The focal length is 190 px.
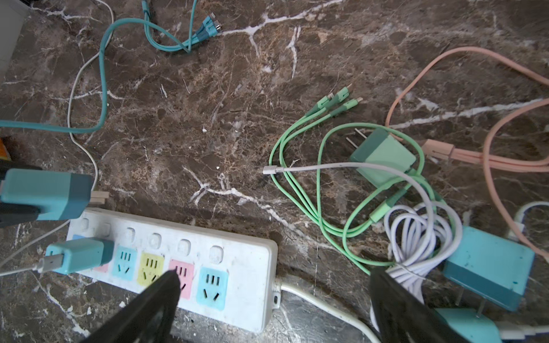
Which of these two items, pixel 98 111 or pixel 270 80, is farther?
pixel 98 111

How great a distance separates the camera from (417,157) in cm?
19.6

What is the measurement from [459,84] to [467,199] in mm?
110

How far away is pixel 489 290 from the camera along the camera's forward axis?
0.474 ft

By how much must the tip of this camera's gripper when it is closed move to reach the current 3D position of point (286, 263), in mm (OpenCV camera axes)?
(15, 49, 122)

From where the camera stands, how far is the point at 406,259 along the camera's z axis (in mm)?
177

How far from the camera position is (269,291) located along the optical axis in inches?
7.56

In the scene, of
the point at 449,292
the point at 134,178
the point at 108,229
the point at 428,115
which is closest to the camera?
the point at 449,292

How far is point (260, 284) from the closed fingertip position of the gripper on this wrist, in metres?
0.11

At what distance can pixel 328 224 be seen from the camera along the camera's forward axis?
20.5cm

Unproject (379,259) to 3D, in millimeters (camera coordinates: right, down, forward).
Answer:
(106, 85, 193)

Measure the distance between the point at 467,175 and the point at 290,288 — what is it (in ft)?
0.66

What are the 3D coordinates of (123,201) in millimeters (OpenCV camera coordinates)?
(-230, 45, 292)

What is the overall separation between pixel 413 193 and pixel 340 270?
0.340ft

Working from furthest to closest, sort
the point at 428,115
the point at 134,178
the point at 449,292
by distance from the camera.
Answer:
1. the point at 134,178
2. the point at 428,115
3. the point at 449,292

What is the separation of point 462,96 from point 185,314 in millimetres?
386

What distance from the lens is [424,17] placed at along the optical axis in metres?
0.22

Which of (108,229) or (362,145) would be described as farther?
(108,229)

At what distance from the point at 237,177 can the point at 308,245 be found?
115 mm

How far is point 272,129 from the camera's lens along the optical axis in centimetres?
24.5

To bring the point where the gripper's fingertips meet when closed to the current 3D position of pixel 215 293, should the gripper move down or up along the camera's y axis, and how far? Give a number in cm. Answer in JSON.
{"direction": "down", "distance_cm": 7.0}

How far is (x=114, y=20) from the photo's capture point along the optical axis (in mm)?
363

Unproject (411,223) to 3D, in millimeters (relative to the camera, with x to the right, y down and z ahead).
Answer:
(133, 49, 186)

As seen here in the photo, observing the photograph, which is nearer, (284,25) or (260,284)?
(260,284)

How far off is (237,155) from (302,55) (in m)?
0.15

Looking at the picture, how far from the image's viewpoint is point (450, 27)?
0.21 meters

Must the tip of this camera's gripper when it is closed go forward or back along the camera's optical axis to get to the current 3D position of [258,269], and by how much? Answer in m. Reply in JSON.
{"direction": "forward", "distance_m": 0.097}
